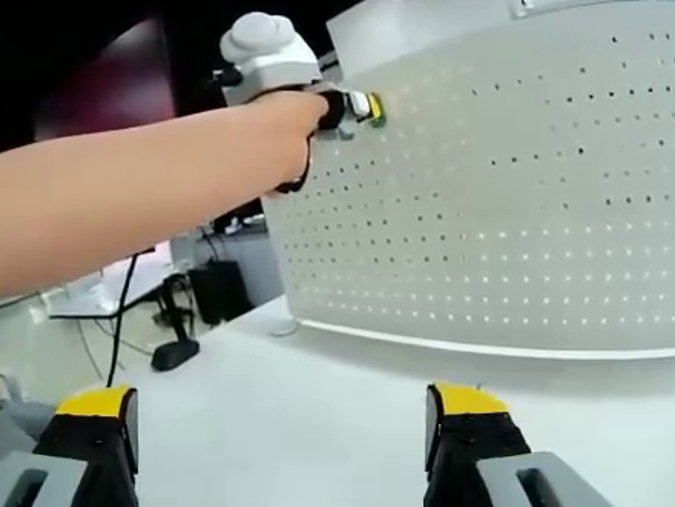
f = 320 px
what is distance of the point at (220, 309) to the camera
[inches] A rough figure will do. Looks like 102 in.
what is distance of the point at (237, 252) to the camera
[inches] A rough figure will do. Looks like 101 in.
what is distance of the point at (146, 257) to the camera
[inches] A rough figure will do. Looks like 30 in.
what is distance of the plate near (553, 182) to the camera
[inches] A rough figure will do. Looks like 11 in.
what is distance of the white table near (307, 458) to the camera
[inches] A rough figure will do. Looks like 11 in.
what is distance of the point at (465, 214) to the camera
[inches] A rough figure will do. Looks like 14 in.
